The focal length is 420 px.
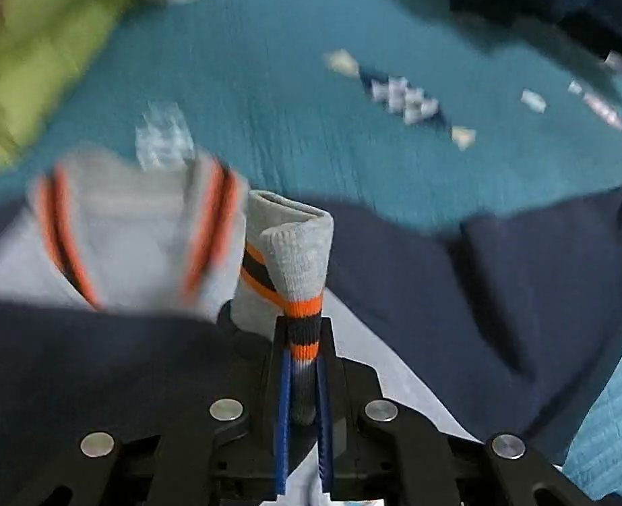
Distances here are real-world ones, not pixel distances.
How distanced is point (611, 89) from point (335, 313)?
82.8 cm

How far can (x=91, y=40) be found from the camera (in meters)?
0.257

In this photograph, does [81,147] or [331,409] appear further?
[81,147]

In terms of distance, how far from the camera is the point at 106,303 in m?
0.181

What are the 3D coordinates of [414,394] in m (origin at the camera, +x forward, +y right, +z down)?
(0.199, 0.053, 0.072)

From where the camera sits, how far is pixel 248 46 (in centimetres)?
33.6

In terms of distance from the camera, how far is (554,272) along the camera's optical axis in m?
0.271

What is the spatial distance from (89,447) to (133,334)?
0.407 ft

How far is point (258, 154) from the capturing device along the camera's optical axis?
10.42 inches

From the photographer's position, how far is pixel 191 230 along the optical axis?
0.708ft

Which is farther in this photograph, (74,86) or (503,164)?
(503,164)

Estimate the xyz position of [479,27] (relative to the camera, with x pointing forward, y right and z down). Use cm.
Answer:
(54.7, 27.0, -35.0)

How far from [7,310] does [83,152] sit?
11.1 centimetres

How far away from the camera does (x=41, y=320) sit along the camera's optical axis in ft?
0.545

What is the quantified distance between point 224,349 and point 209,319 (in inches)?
0.67

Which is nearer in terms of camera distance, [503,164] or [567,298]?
[567,298]

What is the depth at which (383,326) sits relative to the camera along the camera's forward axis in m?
0.217

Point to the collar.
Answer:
[139,235]
